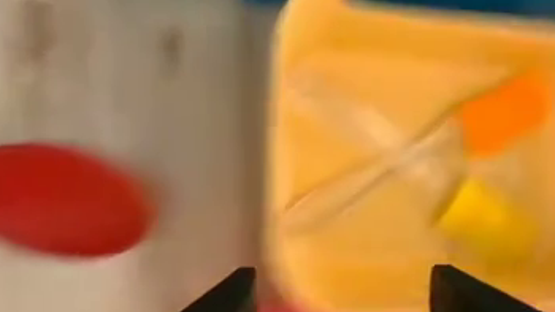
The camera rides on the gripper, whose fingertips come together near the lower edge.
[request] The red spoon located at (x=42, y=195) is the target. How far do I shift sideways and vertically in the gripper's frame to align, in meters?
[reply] 0.127 left and 0.021 down
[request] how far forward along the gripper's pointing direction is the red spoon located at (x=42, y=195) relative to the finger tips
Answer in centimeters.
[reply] 11.9
